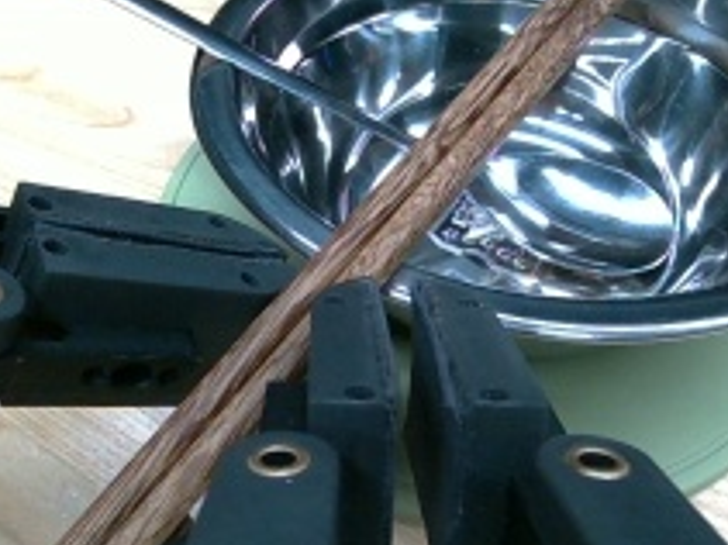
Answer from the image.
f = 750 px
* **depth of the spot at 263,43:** 17 cm
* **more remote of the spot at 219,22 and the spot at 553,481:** The spot at 219,22
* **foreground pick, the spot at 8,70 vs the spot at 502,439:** The spot at 502,439
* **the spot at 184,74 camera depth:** 24 cm
